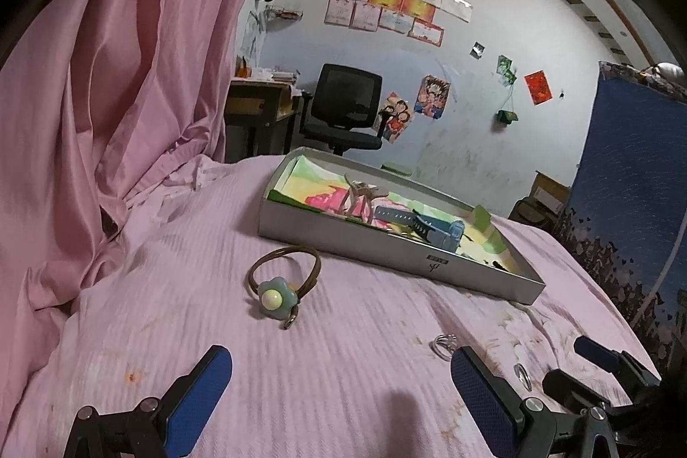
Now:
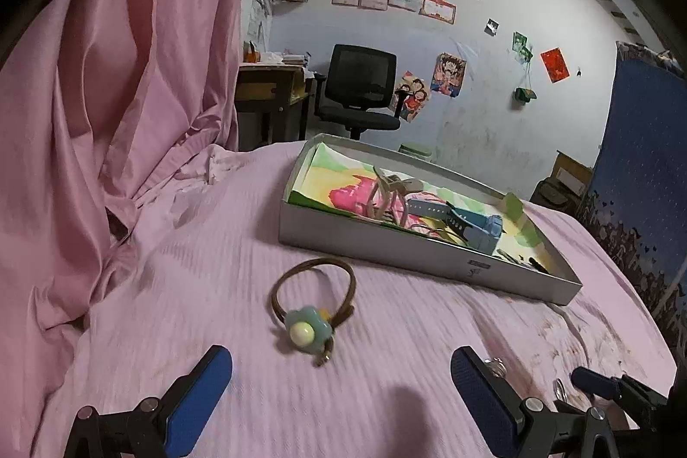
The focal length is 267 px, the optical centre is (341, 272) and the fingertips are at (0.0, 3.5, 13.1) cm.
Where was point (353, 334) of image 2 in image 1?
[317, 307]
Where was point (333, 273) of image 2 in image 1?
[302, 260]
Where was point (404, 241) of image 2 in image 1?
[368, 236]
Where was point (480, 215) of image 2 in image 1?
[444, 222]
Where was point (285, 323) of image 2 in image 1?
[258, 293]
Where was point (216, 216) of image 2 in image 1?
[204, 212]
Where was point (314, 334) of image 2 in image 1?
[282, 300]
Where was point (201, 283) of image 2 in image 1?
[188, 265]
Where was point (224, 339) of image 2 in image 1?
[205, 309]
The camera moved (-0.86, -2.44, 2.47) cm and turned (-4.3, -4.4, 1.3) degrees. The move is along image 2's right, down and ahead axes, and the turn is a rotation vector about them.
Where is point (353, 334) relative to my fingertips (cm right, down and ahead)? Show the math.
Match in image 1: (317, 307)
Lens distortion: small
With the camera's turn undone = (317, 307) rotated by (4.3, 4.4, -1.3) degrees = (338, 287)
Disparity in y = 287 - 334 = -47 px
Pixels from centre = 287 - 272 = 15 px
Depth = (focal length * move down - pixels from centre * move ahead) / disparity = (267 * (-2.44) - 15 * 2.47) / (-47) = (-651.48 - 37.05) / (-47) = -688.53 / (-47) = 14.6 cm
Right of the camera = (x - centre x) * depth / focal length = (353 - 341) * 14.6 / 267 = 0.7 cm
Down from the camera = (y - centre y) * depth / focal length = (334 - 272) * 14.6 / 267 = 3.4 cm
From the fingertips = (right, down, depth) - fingertips = (0.7, 3.4, 14.6) - (0.0, 3.5, 13.1) = (0.7, -0.1, 1.5) cm
Between the fingers? maybe
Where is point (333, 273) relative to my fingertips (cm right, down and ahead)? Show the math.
Match in image 1: (302, 260)
Lens distortion: small
With the camera's turn undone = (302, 260) rotated by (4.3, 4.4, -1.3) degrees = (322, 241)
Disparity in y = 241 - 273 = -32 px
Pixels from centre = 241 - 272 = -31 px
Depth = (focal length * move down - pixels from centre * move ahead) / disparity = (267 * (-2.44) - (-31) * 2.47) / (-32) = (-651.48 - (-76.57)) / (-32) = -574.91 / (-32) = 18.0 cm
Right of the camera = (x - centre x) * depth / focal length = (333 - 341) * 18.0 / 267 = -0.5 cm
Down from the camera = (y - centre y) * depth / focal length = (273 - 272) * 18.0 / 267 = 0.1 cm
From the fingertips = (right, down, depth) - fingertips = (-0.5, 0.1, 18.0) - (0.0, 3.5, 13.1) = (-0.5, -3.4, 4.9) cm
Between the fingers? no
